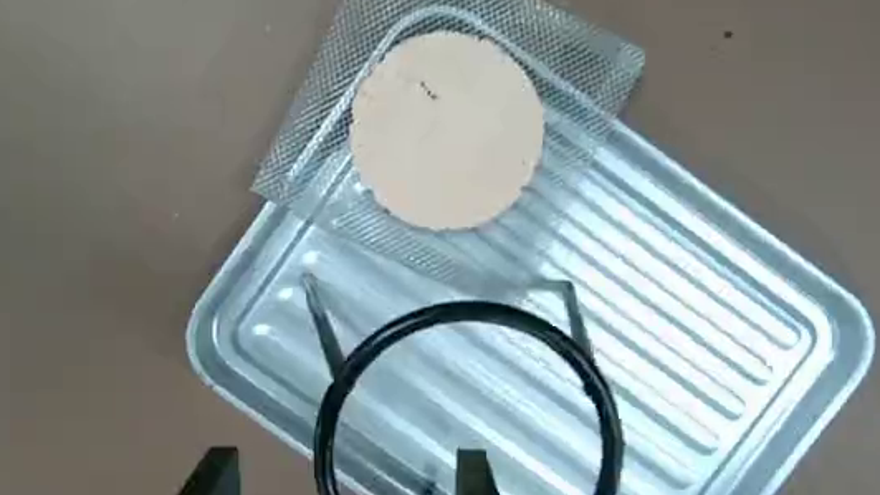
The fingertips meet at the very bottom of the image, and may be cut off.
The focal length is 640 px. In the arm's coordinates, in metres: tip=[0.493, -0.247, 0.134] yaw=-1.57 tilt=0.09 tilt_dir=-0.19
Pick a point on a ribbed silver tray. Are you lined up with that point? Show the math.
Ribbed silver tray: pixel (745, 343)
Spot straight below the gripper: (365, 367)
Error right in the image ≈ 0.173 m
Error up in the image ≈ 0.010 m
Image right, in the arm's axes = (cos(yaw), sin(yaw)) = (cos(-1.57), sin(-1.57)) = (0.001, -1.000)
Image up, in the arm's axes = (-sin(yaw), cos(yaw)) = (1.000, 0.001)
Move = error right * image right + error up * image up = 0.173 * (0.001, -1.000) + 0.010 * (1.000, 0.001) = (0.010, -0.173) m
Goal = tip + move = (0.493, -0.247) + (0.010, -0.173) = (0.503, -0.420) m
Length of the move = sqrt(0.010^2 + (-0.173)^2) = 0.173 m
Lined up (within 0.02 m)? 0.173 >= 0.02, so no
